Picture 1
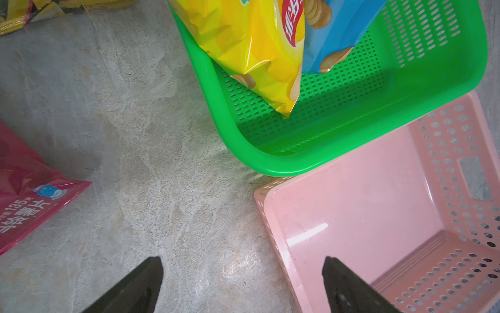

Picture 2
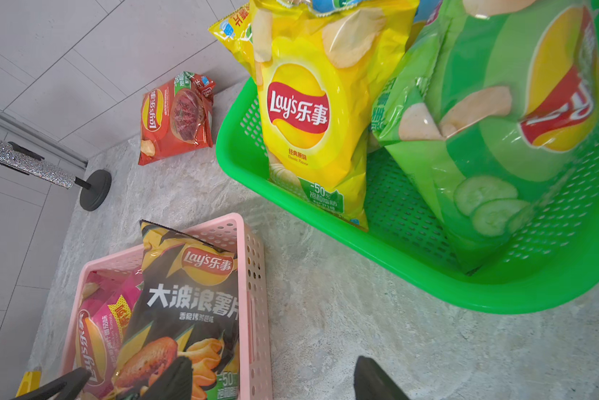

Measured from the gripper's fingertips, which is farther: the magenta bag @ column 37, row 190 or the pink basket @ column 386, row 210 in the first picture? The pink basket
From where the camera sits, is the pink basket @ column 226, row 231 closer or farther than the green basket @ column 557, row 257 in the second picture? Farther
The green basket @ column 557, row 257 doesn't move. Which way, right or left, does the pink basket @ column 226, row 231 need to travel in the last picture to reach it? Right
